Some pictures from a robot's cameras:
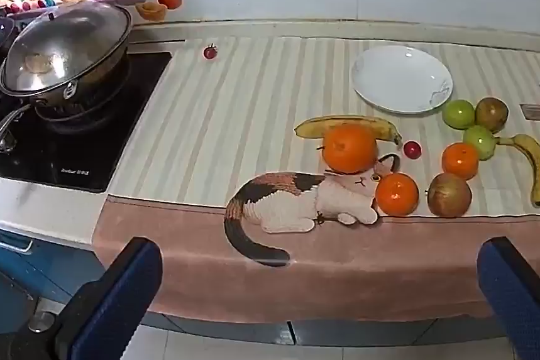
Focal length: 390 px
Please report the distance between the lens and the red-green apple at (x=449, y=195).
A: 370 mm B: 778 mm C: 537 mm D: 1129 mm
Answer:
C
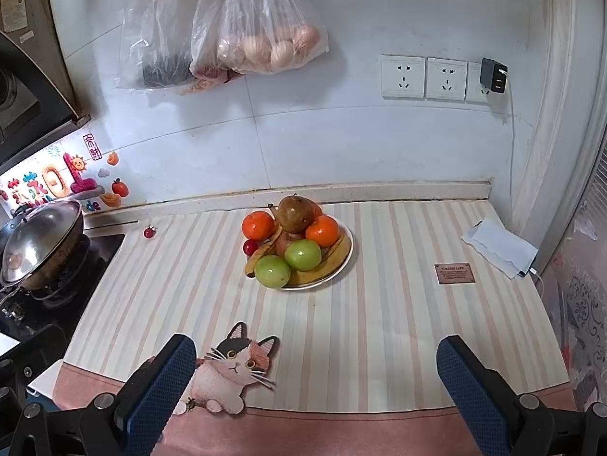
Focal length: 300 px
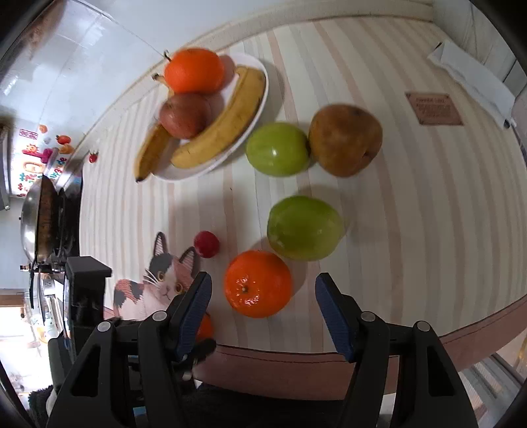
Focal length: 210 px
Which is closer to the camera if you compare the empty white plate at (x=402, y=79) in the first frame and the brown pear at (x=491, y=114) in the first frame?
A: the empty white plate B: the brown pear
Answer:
B
